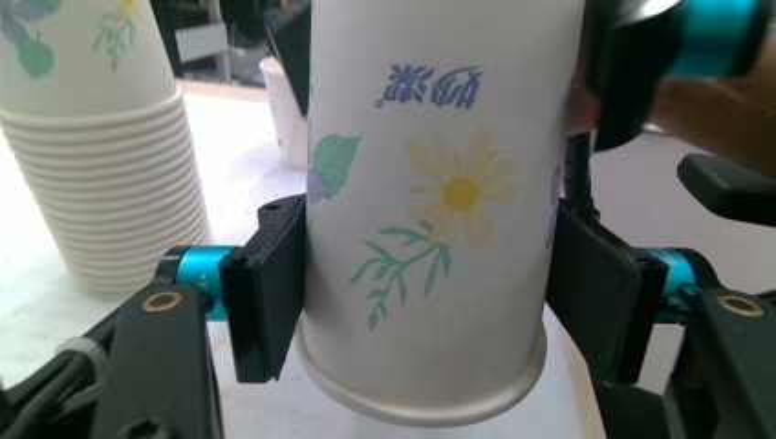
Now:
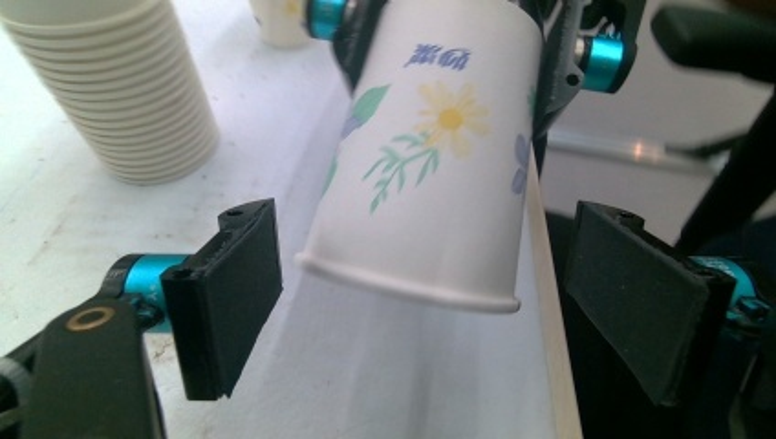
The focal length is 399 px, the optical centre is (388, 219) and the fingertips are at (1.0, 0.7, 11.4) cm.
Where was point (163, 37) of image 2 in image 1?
[167, 140]
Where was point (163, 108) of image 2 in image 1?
[152, 213]
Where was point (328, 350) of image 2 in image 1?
out of view
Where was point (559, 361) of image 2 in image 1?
out of view
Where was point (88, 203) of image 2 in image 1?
[35, 317]
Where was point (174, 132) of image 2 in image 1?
[160, 241]
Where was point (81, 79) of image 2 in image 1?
[63, 176]
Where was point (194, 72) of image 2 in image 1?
[196, 179]
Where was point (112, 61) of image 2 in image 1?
[102, 158]
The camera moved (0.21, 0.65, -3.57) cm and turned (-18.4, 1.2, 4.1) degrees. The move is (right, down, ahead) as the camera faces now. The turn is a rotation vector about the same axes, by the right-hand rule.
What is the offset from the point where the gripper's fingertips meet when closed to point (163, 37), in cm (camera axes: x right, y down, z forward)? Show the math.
Match in image 1: (167, 140)
Lens distortion: small
Without the rotation = (167, 140) rotated by (18.4, -1.2, -4.1) degrees = (117, 10)
Shift in x = 117 - 163 = -46 px
Pixels from centre = 117 - 388 = -271 px
Depth = (focal length × move right - pixels from centre × move ahead) / shift = (399 × 0.21 - (-271) × (-3.57)) / (-46) = (83.79 - 967.47) / (-46) = -883.68 / (-46) = 19.2 cm
Right of the camera ≈ -10.9 cm
Down from the camera ≈ -8.9 cm
From the fingertips = (right, down, depth) - fingertips = (-10.9, -8.9, 19.2) - (1.0, 0.7, 11.4) = (-11.9, -9.6, 7.8) cm
Between the fingers? no
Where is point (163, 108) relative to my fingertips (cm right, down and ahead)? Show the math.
Match in image 1: (152, 213)
Lens distortion: small
Without the rotation = (152, 213) rotated by (18.4, -1.2, -4.1) degrees = (123, 98)
Shift in x = 123 - 163 = -40 px
Pixels from centre = 123 - 388 = -265 px
Depth = (focal length × move right - pixels from centre × move ahead) / shift = (399 × 0.21 - (-265) × (-3.57)) / (-40) = (83.79 - 946.05) / (-40) = -862.26 / (-40) = 21.6 cm
Right of the camera ≈ -12.3 cm
Down from the camera ≈ -6.1 cm
From the fingertips = (right, down, depth) - fingertips = (-12.3, -6.1, 21.6) - (1.0, 0.7, 11.4) = (-13.3, -6.8, 10.2) cm
Between the fingers? no
